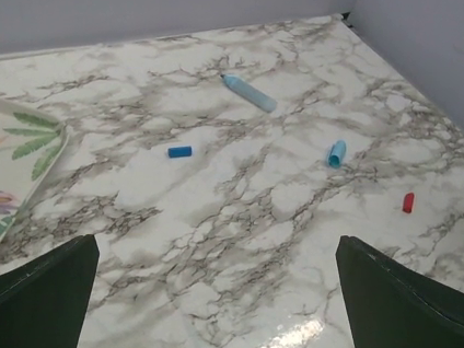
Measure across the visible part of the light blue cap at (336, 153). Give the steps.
Real span ≈ 4.1 cm
Opposite edges: (331, 165), (343, 141)
Apparent span = √((343 − 331)² + (165 − 141)²) = 27 px
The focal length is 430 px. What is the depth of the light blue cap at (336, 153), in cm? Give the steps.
Depth = focal length × real span / apparent span = 430 × 4.1 / 27 = 65.3 cm
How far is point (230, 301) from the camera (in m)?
0.460
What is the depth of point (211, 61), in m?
0.716
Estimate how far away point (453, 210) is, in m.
0.618
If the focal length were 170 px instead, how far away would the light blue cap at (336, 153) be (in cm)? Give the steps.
Depth = focal length × real span / apparent span = 170 × 4.1 / 27 = 25.8 cm
